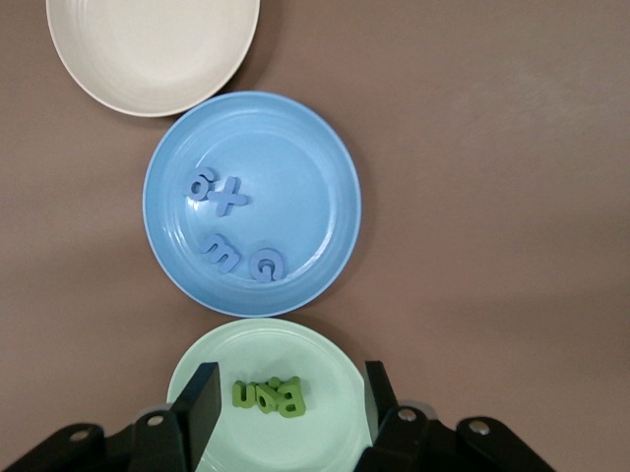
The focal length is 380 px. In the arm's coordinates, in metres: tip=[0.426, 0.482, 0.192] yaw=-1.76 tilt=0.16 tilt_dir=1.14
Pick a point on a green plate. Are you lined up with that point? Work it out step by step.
Green plate: at (327, 440)
Where the gripper would land: (336, 285)
Gap right in the image ≈ -0.010 m
Gap up in the image ≈ -0.152 m
Image right, in the arm's axes = (cos(yaw), sin(yaw)) = (cos(-1.76), sin(-1.76)) = (-0.188, -0.982)
Image up, in the arm's axes = (-sin(yaw), cos(yaw)) = (0.982, -0.188)
Move = gap right × image right + gap up × image up = -0.010 × (-0.188, -0.982) + (-0.152) × (0.982, -0.188) = (-0.147, 0.038) m
Target = tip + move = (0.426, 0.482) + (-0.147, 0.038) = (0.279, 0.520) m
Distance to move = √((-0.147)² + 0.038²) = 0.152 m
Lined up (within 0.02 m)? 0.152 ≥ 0.02, so no
